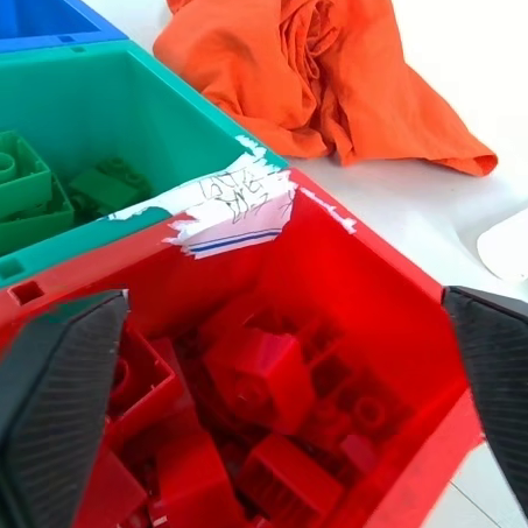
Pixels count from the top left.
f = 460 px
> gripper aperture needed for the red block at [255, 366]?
3.4 cm
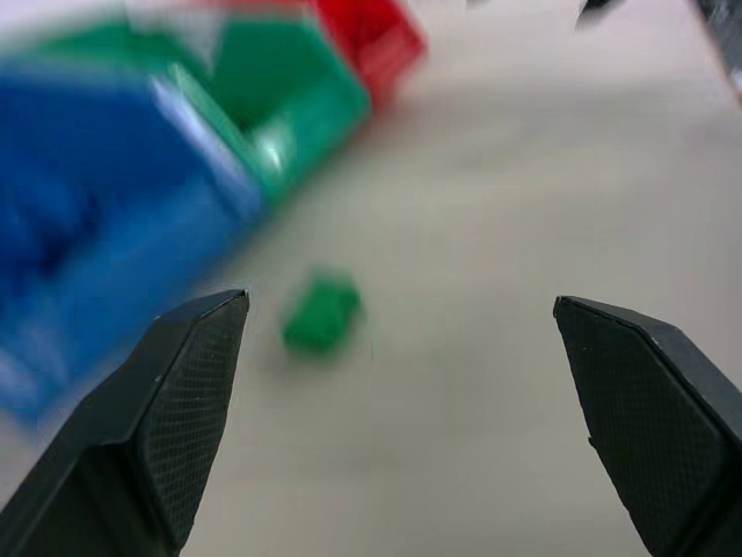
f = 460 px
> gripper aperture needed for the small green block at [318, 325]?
2.2 cm
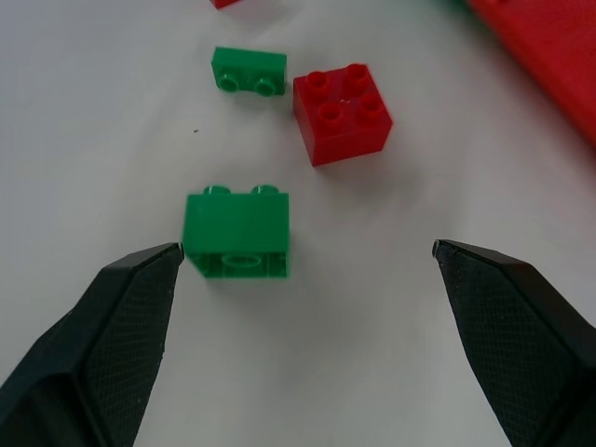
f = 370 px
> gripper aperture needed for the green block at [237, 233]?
3.3 cm
